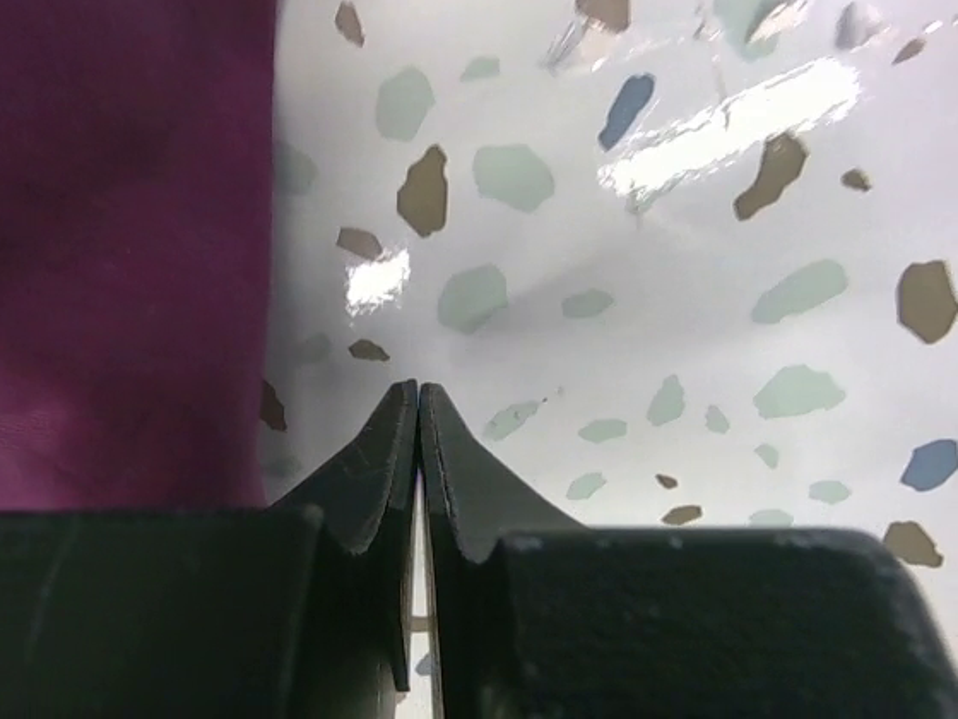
the fabric at (70,50) distance along gripper axis	0.8 inches.
the fabric at (70,50) side relative to gripper (left/right)	Left.
